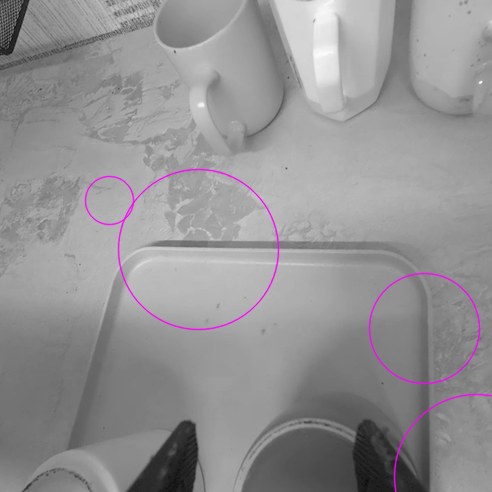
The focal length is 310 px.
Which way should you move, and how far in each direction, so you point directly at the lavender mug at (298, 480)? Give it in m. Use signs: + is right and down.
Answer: +0.011, +0.045
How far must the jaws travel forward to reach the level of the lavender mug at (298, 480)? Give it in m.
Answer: 0.016
